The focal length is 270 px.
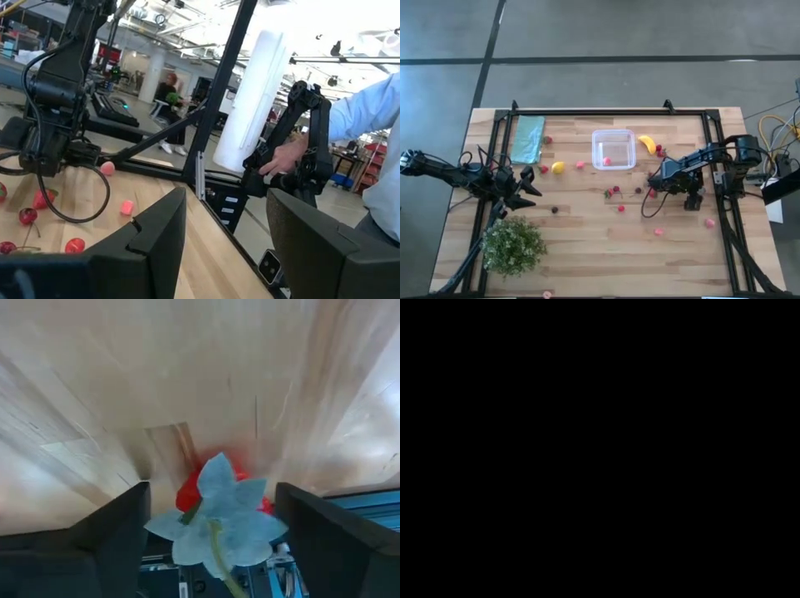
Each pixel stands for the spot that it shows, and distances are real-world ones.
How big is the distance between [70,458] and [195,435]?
4.2 centimetres

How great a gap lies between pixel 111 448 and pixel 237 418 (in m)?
0.040

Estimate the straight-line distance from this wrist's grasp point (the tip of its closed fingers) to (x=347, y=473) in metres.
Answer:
0.060

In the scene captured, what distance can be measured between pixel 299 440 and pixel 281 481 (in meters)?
0.037

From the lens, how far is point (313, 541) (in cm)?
8.1

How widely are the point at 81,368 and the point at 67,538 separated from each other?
3.8cm

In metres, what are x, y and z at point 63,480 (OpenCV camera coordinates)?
(-0.052, 0.012, 0.102)

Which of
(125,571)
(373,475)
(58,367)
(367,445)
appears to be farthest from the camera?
(373,475)

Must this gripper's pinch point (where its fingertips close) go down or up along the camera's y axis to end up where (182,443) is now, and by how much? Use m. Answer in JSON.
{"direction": "up", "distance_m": 0.020}

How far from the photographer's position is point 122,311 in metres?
0.043

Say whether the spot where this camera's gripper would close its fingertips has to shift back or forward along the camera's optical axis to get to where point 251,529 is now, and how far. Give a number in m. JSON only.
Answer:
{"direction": "back", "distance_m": 0.023}

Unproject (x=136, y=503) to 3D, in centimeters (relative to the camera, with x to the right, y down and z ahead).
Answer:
(-2.0, 1.7, 8.2)

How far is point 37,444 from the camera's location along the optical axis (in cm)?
7.8

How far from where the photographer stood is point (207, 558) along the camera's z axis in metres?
0.089

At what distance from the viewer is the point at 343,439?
9.3cm

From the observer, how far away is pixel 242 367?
0.057 m

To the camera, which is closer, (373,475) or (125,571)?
(125,571)

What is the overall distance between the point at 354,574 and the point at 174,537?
0.052 metres

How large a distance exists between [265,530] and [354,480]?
7.3cm

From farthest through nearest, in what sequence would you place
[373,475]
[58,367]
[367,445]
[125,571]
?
[373,475], [367,445], [125,571], [58,367]

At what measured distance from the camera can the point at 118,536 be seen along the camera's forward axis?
0.067m

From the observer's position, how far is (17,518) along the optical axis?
0.459 ft

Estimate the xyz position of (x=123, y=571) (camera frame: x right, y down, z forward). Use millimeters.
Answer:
(-21, 33, 72)

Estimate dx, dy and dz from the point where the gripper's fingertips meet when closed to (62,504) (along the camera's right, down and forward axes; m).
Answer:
(-0.074, 0.008, 0.017)

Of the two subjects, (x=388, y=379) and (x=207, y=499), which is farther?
(x=207, y=499)

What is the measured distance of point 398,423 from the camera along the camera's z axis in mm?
87

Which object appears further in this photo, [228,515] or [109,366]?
[228,515]
